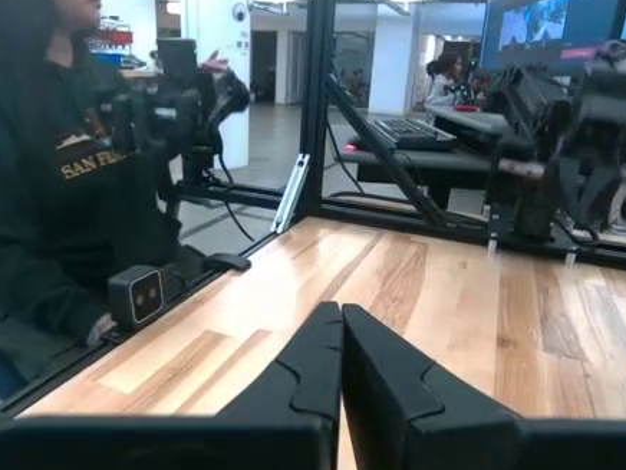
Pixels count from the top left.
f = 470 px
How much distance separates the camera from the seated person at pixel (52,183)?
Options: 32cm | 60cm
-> 60cm
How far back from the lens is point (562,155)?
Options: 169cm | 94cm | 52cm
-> 52cm
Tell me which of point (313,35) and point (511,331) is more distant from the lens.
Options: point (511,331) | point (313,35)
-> point (313,35)
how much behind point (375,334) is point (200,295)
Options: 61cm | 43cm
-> 43cm
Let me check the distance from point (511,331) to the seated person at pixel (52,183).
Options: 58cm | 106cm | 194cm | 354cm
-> 58cm
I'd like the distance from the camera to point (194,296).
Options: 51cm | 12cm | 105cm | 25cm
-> 51cm
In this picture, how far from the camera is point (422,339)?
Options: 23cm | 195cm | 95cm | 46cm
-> 46cm
